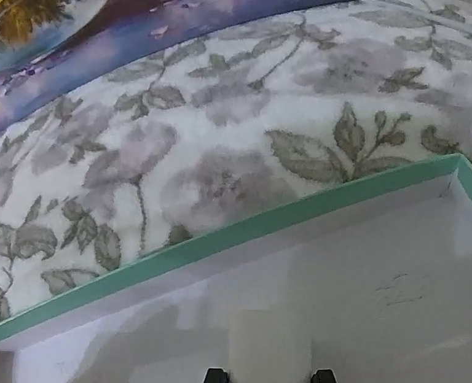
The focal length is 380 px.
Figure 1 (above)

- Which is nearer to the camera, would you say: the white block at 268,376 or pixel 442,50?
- the white block at 268,376
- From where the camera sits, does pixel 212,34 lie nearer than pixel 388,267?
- nope
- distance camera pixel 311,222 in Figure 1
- 6.5 inches
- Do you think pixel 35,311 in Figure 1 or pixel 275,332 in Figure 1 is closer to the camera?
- pixel 275,332 in Figure 1
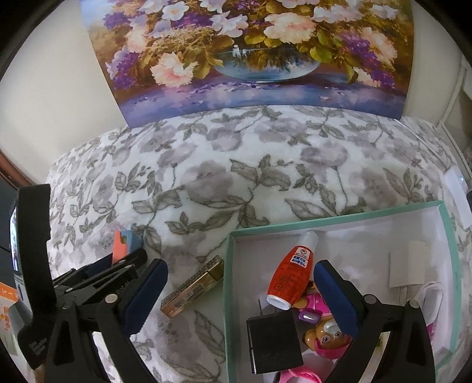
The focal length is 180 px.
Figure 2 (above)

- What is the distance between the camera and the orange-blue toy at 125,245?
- 7.0 inches
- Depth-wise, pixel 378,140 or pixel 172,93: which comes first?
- pixel 378,140
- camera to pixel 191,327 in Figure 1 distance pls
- 6.5 inches
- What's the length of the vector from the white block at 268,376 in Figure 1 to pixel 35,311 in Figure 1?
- 5.2 inches
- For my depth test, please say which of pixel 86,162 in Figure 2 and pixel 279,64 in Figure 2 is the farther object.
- pixel 86,162 in Figure 2
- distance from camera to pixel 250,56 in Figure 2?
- 8.3 inches
